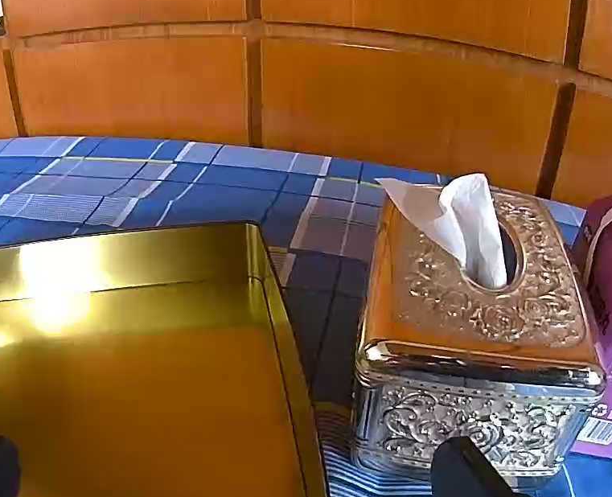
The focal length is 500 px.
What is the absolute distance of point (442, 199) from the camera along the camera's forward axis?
229 mm

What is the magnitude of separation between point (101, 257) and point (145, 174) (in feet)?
0.710

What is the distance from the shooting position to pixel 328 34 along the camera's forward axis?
0.553 metres

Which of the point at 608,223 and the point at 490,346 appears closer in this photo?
the point at 490,346

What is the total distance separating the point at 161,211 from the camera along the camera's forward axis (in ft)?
1.564

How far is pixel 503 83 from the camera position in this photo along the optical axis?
1.765 ft

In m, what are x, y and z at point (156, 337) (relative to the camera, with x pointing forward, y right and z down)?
(0.334, -0.105, 0.063)

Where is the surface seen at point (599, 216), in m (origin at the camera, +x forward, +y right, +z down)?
(0.271, 0.185, -0.023)

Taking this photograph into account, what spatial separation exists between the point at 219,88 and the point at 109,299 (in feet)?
1.157

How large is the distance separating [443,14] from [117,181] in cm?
42.5

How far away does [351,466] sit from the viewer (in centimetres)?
25.5

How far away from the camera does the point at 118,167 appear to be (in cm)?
56.8

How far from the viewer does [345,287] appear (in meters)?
0.390

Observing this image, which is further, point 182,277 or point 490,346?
point 182,277

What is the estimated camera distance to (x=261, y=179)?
543mm

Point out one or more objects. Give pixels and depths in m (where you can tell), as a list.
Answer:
- bench [4, 205]: 0.493 m
- ornate metal tissue box [478, 342]: 0.201 m
- empty gold tin tray [285, 345]

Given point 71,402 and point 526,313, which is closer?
point 526,313

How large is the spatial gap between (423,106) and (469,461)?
538 millimetres
